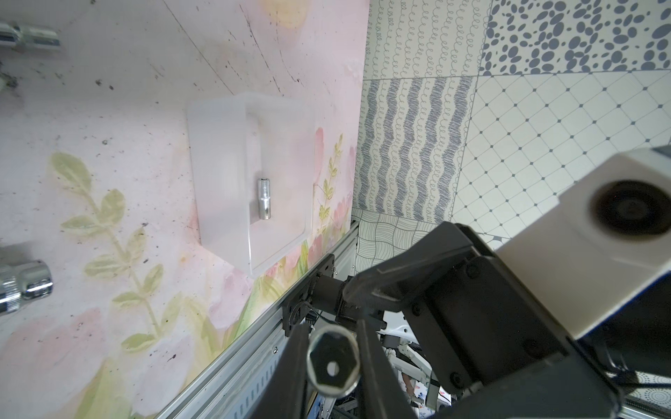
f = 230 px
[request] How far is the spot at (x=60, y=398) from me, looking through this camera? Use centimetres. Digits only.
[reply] 15.7
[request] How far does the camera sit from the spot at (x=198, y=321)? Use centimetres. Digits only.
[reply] 24.9
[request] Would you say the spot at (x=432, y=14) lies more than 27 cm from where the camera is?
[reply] yes
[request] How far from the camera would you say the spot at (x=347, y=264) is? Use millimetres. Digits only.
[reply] 707
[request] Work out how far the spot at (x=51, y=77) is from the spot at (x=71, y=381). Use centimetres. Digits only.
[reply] 18.4
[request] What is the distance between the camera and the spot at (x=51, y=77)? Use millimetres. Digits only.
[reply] 131
